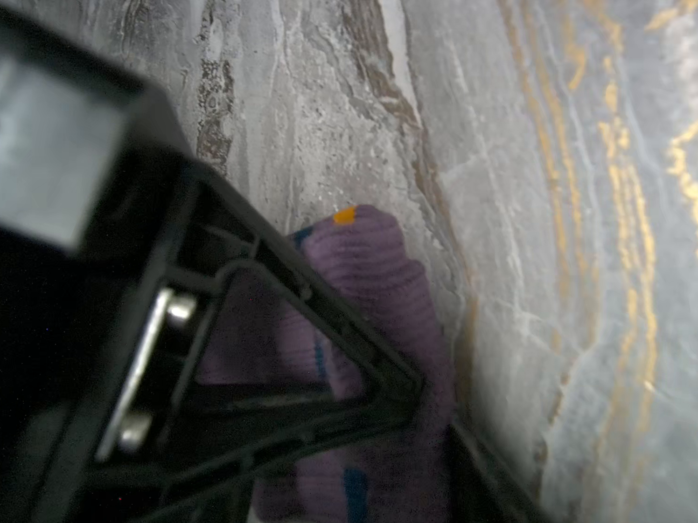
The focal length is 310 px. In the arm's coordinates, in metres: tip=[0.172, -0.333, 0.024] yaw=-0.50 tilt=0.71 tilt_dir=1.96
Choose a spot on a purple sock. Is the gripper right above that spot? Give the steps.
Purple sock: at (371, 489)
Spot straight below the gripper: (378, 416)
Offset right in the image ~ 0.006 m (measured parallel to the ground, though from here the point appears left of the landing spot)
Offset up in the image ~ -0.013 m
Image right, in the arm's axes = (cos(yaw), sin(yaw)) = (cos(-0.50), sin(-0.50)) = (0.878, -0.479)
Image up, in the arm's axes = (-sin(yaw), cos(yaw)) = (0.479, 0.878)
Move = offset right * image right + offset up * image up = 0.006 * (0.878, -0.479) + (-0.013) * (0.479, 0.878) = (-0.001, -0.014) m
Target = tip + move = (0.172, -0.333) + (-0.001, -0.014) = (0.171, -0.347) m
Distance to move = sqrt((-0.001)**2 + (-0.014)**2) = 0.014 m
Lined up (within 0.02 m)? 0.014 < 0.02, so yes
